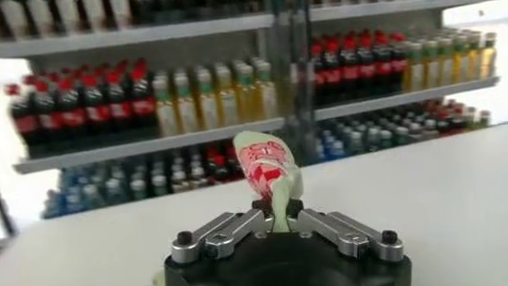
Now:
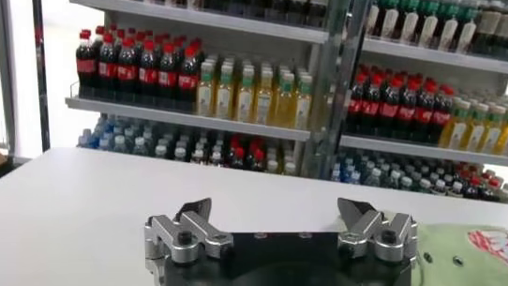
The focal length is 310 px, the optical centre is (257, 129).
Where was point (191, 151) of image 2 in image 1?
[170, 175]
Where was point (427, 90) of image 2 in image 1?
[380, 43]
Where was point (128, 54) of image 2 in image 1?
[70, 97]
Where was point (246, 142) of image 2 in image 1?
[221, 148]
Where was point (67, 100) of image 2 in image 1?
[16, 167]
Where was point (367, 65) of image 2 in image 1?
[317, 35]
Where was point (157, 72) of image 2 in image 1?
[109, 106]
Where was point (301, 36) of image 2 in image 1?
[245, 25]
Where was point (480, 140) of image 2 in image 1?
[437, 74]
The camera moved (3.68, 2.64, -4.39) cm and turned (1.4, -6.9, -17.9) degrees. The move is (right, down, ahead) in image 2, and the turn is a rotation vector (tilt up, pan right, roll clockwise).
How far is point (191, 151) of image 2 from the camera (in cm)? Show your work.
Match in image 1: (170, 175)
Lens distortion: small
With the camera's turn undone = (170, 175) rotated by (-1.4, 6.9, 17.9) degrees = (198, 159)
Parallax in y = 159 - 151 = 8 px, too small to triangulate
Estimated depth ≈ 125.6 cm
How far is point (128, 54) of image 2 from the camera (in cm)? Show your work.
Match in image 1: (70, 97)
Lens distortion: small
With the camera's turn undone = (70, 97) rotated by (-1.4, 6.9, 17.9) degrees = (134, 59)
Parallax in x = 134 - 128 = 6 px, too small to triangulate
Estimated depth ≈ 106.8 cm
